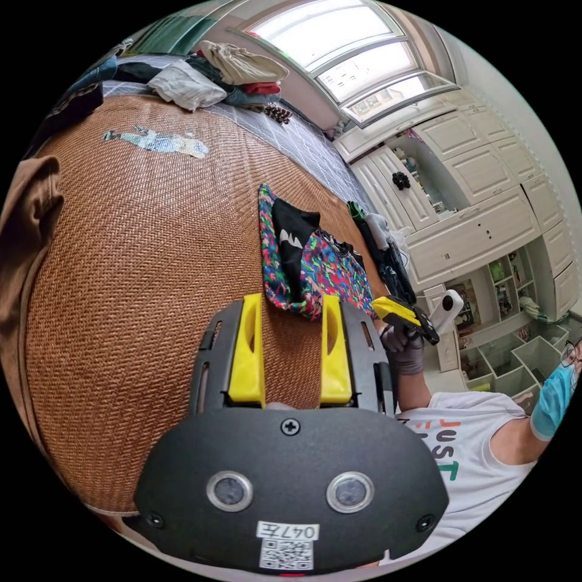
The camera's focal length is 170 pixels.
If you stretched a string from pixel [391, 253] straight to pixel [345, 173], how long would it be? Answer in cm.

They're about 161.1 centimeters apart.

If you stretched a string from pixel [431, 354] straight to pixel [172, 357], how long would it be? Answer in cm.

They're about 292.8 centimeters apart.

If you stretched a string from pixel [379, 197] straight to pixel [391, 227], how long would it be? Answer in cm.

They're about 50.1 centimeters apart.

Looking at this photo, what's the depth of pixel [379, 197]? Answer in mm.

Roughly 2096 millimeters from the viewpoint.

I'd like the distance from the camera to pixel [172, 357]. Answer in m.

Estimated at 0.161 meters.

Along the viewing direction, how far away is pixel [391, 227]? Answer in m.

Its depth is about 2.045 meters.

